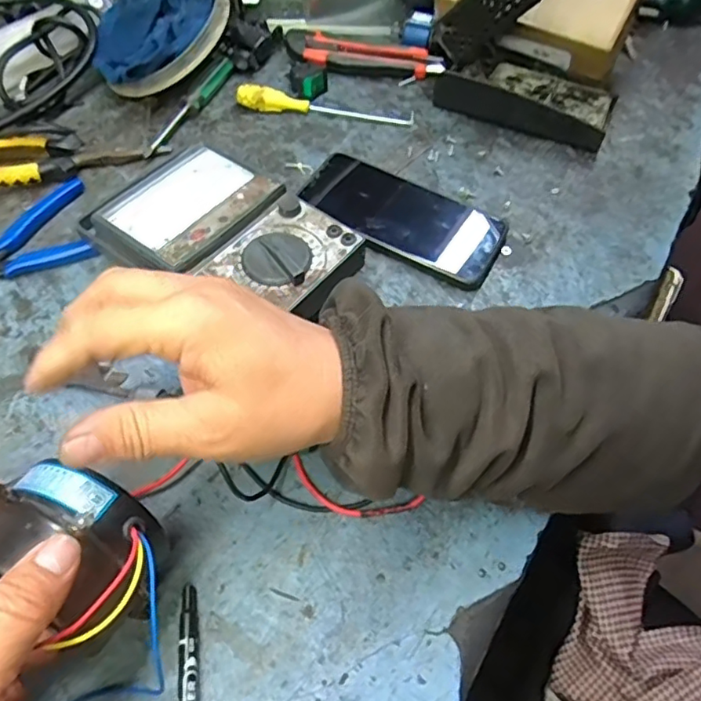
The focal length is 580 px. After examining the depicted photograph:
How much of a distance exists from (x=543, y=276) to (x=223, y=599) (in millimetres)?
321

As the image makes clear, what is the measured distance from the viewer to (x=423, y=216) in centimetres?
46.2

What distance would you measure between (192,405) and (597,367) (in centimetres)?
20.6

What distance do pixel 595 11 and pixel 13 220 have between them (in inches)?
21.17

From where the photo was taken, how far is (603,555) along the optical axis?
0.522m

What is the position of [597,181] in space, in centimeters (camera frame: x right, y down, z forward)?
(22.1, -15.1, 51.8)

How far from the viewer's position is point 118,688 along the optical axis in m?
0.293

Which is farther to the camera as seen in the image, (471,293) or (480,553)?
(471,293)

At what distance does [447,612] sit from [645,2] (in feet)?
2.450

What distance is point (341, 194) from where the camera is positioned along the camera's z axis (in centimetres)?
46.1

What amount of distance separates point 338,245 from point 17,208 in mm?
275

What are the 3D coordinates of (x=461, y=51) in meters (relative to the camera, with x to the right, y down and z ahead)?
(0.101, -0.273, 0.529)

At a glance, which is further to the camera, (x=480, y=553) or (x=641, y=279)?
(x=641, y=279)

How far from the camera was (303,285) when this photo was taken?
0.381 m

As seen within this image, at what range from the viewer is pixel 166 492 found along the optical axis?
350 millimetres

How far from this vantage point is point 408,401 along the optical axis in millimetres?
258

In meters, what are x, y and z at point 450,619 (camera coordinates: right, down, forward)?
(0.054, 0.147, 0.315)

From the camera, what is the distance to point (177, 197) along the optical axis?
1.418ft

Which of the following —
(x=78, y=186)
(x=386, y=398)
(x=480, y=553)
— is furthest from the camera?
(x=78, y=186)

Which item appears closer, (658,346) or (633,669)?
(658,346)

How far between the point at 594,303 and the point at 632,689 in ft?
1.142

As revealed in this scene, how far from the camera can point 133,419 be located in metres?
0.245

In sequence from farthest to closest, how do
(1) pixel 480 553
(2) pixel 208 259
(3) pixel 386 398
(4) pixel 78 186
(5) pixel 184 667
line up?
(4) pixel 78 186 > (2) pixel 208 259 > (1) pixel 480 553 > (5) pixel 184 667 > (3) pixel 386 398
